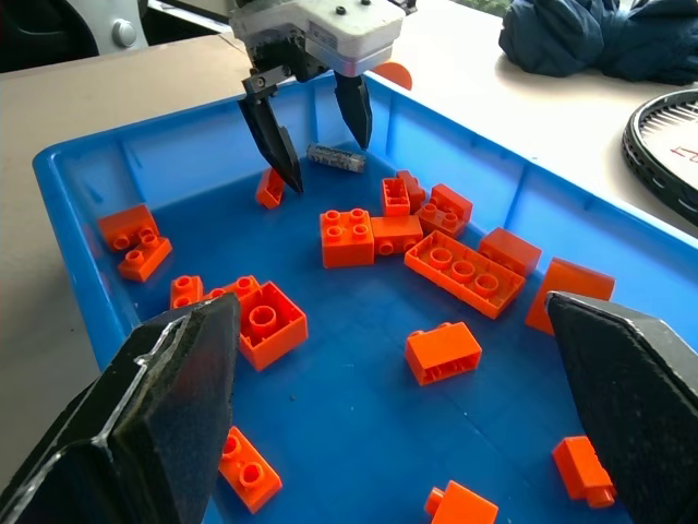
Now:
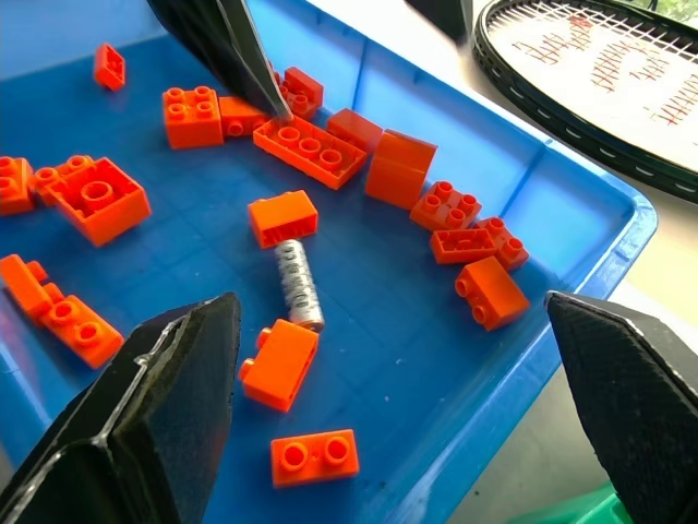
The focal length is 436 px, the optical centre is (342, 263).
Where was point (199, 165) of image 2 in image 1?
[350, 285]
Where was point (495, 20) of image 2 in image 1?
[647, 124]
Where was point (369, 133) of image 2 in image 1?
[525, 256]
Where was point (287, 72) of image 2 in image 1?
[434, 189]
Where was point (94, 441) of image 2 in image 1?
on the gripper
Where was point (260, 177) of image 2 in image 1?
[411, 300]
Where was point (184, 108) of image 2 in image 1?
[341, 230]
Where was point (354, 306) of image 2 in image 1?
[528, 464]
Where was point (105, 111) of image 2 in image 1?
[264, 230]
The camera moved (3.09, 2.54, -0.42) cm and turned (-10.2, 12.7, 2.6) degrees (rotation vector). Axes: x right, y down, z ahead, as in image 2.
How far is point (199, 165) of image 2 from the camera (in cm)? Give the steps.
Same point in image 1: (350, 285)
Lens distortion: small
With the camera's turn undone = (350, 285) rotated by (10.2, -12.7, -2.6) degrees = (251, 208)
Disparity in x = 251 − 199 = 52 px
Pixels from centre = 251 − 342 = -91 px
Depth = (focal length × move right − pixels from centre × move ahead) / disparity = (436 × 3.09 − (-91) × (-0.42)) / 52 = (1347.24 − 38.22) / 52 = 1309.02 / 52 = 25.2 cm
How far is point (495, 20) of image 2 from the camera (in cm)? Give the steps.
Same point in image 1: (647, 124)
Lens distortion: small
With the camera's turn undone = (647, 124) rotated by (10.2, -12.7, -2.6) degrees = (529, 44)
Disparity in x = 529 − 495 = 34 px
Pixels from centre = 529 − 342 = 187 px
Depth = (focal length × move right − pixels from centre × move ahead) / disparity = (436 × 3.09 − 187 × (-0.42)) / 34 = (1347.24 − (-78.54)) / 34 = 1425.78 / 34 = 41.9 cm
